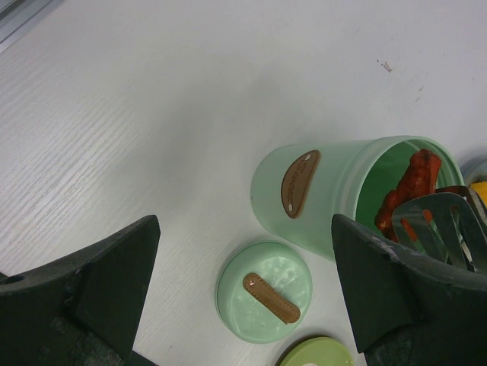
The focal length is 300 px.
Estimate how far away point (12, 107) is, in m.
0.234
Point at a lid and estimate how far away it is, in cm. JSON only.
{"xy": [264, 287], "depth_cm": 29.6}
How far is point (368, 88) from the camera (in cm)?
36.4
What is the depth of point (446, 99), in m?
0.416
